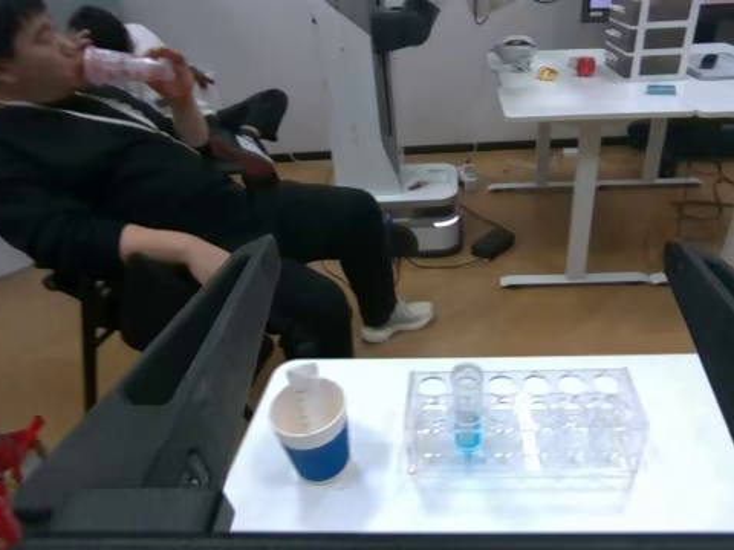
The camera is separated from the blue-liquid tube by 47.2 cm.
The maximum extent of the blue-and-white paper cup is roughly 11.9 cm.
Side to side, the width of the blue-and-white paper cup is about 7.1 cm.
